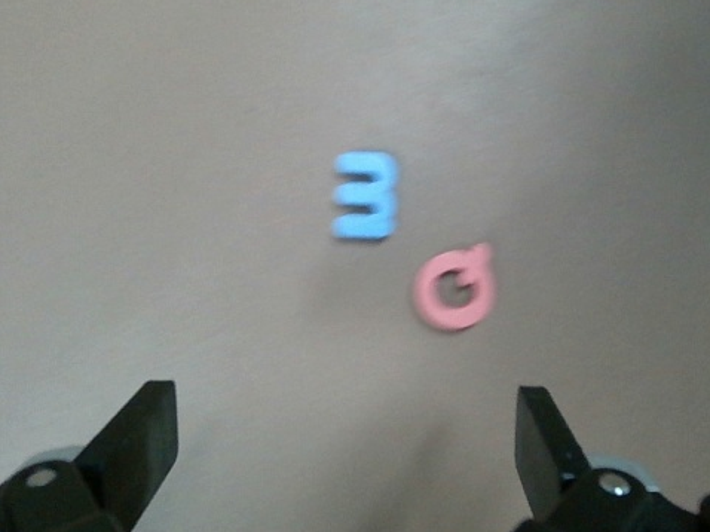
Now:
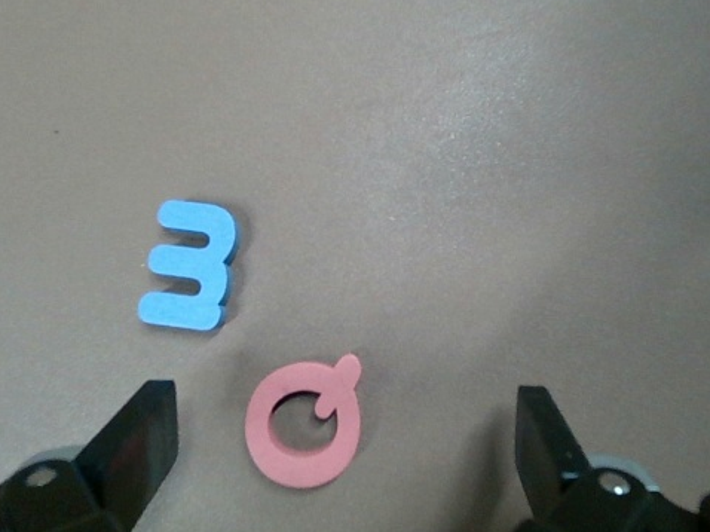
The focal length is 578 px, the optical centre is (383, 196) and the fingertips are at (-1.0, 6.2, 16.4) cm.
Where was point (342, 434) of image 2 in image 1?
[482, 292]
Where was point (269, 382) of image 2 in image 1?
[429, 266]
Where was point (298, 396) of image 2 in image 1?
[450, 273]
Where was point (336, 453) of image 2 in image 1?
[479, 304]
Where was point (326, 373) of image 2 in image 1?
[466, 256]
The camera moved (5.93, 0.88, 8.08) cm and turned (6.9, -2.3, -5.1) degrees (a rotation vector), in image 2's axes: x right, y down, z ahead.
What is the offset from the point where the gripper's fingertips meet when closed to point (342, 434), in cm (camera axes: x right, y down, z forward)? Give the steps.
In image 1: (482, 292)
Lens distortion: small
Corrected for the turn = (482, 292) rotated by (-6.9, 2.3, 5.1) degrees = (497, 376)
Parallax in x = 497 - 342 = 155 px
Pixels from centre = 497 - 383 = 114 px
Depth = (focal length * move right - pixels from centre * move ahead) / parallax = (578 * 5.93 - 114 * 8.08) / 155 = (3427.54 - 921.12) / 155 = 2506.42 / 155 = 16.2 cm
Right of the camera = (x - centre x) * depth / focal length = (342 - 383) * 16.2 / 578 = -1.1 cm
Down from the camera = (y - centre y) * depth / focal length = (434 - 196) * 16.2 / 578 = 6.7 cm
From the fingertips = (right, down, depth) - fingertips = (-1.1, 6.7, 16.2) - (-1.0, 6.2, 16.4) = (-0.1, 0.5, -0.2) cm
If I closed now, would that point be between the fingertips? yes
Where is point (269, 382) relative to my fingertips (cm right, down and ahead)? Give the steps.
In image 1: (429, 266)
Lens distortion: small
Corrected for the turn = (429, 266) rotated by (-6.9, 2.3, 5.1) degrees = (444, 343)
Parallax in x = 444 - 269 = 175 px
Pixels from centre = 444 - 383 = 61 px
Depth = (focal length * move right - pixels from centre * move ahead) / parallax = (578 * 5.93 - 61 * 8.08) / 175 = (3427.54 - 492.88) / 175 = 2934.66 / 175 = 16.8 cm
Right of the camera = (x - centre x) * depth / focal length = (269 - 383) * 16.8 / 578 = -3.3 cm
Down from the camera = (y - centre y) * depth / focal length = (382 - 196) * 16.8 / 578 = 5.4 cm
From the fingertips = (right, down, depth) - fingertips = (-3.3, 5.4, 16.8) - (-1.0, 6.2, 16.4) = (-2.3, -0.8, 0.4) cm
If I closed now, would that point be between the fingertips? maybe
